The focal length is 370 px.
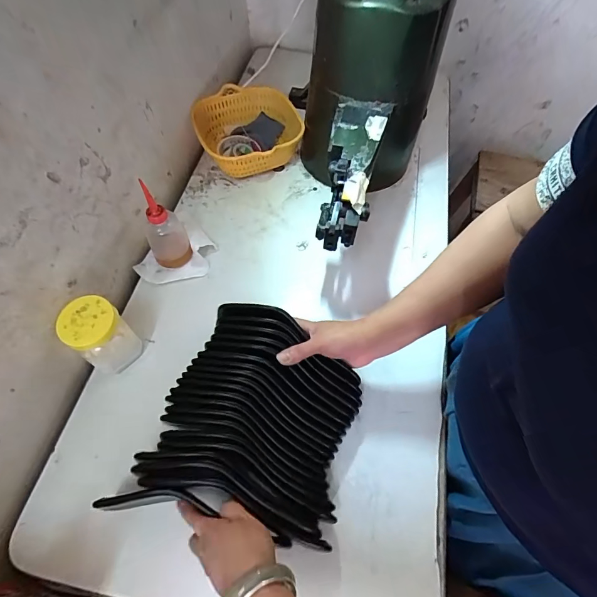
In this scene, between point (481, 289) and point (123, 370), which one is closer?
point (481, 289)

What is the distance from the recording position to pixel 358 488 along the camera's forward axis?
492 mm

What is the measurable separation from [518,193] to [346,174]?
0.213 m

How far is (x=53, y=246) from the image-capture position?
1.503 ft

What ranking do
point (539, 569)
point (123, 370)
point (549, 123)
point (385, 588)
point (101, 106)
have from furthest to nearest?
point (549, 123) → point (123, 370) → point (101, 106) → point (385, 588) → point (539, 569)

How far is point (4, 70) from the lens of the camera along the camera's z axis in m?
0.350

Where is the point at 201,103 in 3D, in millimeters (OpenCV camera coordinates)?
(-200, -402, 758)

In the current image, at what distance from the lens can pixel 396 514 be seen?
1.554 feet

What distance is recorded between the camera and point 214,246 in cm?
65.9

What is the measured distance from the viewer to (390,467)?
1.642ft

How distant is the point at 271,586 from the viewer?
31.8 cm

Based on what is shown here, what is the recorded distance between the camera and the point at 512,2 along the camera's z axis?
881 millimetres

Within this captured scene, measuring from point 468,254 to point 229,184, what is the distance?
505 mm

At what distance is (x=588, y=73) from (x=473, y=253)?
3.133 ft

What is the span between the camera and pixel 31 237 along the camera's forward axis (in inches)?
16.75

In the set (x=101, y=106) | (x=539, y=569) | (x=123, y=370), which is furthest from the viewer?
(x=123, y=370)

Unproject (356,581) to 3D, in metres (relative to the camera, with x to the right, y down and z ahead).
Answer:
(0.069, 0.339, 0.440)

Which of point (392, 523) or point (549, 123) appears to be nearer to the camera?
point (392, 523)

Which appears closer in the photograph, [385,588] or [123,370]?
[385,588]

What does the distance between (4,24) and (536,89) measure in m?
1.196

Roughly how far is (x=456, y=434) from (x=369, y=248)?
0.390m

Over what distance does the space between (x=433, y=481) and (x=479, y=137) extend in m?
1.081

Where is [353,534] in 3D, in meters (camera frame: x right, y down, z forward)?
(0.070, 0.298, 0.464)
